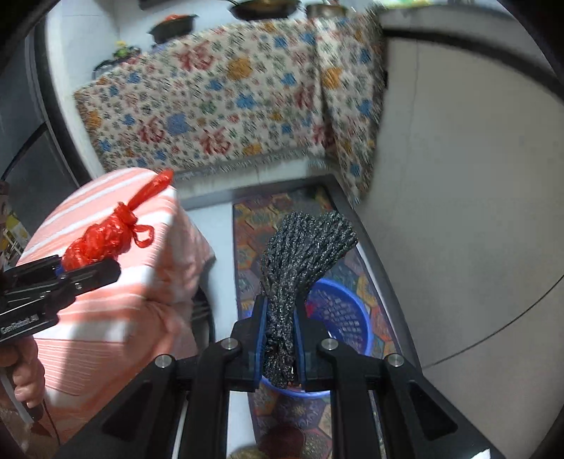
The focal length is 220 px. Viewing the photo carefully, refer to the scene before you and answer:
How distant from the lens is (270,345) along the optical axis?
3.76 inches

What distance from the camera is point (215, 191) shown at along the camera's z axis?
3.194ft

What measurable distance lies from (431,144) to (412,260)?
0.288 meters

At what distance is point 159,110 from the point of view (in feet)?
1.969

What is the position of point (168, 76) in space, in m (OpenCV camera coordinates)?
(-0.376, -0.576, 0.512)

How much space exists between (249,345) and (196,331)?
64.3 centimetres

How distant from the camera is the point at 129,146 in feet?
2.209

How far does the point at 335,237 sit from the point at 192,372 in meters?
0.104

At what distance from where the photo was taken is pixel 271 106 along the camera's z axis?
2.252 ft

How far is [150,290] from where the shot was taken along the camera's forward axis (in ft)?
0.789

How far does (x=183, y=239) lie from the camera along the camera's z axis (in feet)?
1.337

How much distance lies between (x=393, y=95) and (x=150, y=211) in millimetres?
589

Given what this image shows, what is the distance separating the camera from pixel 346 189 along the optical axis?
73.4cm

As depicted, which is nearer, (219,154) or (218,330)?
(218,330)

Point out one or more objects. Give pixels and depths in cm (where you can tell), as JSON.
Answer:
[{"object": "folded dark grey speckled cloth", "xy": [300, 254], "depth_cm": 12.3}, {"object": "colourful hexagon-pattern mat", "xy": [254, 226], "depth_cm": 94.2}, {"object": "pale cabinet wall", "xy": [458, 211], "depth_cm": 29.4}, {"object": "blue perforated plastic basket", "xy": [348, 317]}]

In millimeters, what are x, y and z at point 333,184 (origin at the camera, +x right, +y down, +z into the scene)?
(277, -294, 1021)

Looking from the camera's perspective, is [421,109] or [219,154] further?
[219,154]

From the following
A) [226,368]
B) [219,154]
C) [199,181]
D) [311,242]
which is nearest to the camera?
[226,368]
